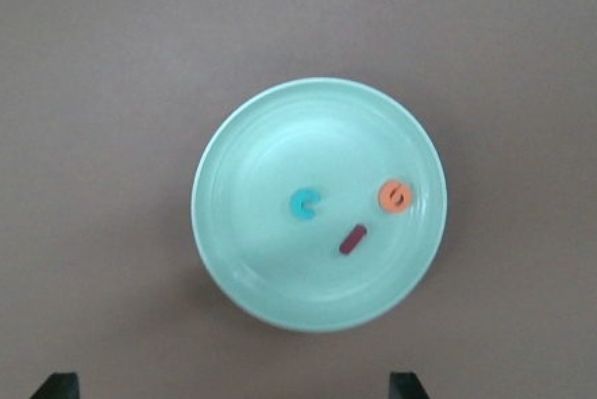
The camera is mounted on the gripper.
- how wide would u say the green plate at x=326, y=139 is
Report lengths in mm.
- From the image, the width of the green plate at x=326, y=139 is estimated at 196 mm.
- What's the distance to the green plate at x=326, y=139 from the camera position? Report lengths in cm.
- The green plate at x=326, y=139 appears at a camera distance of 41.5 cm.
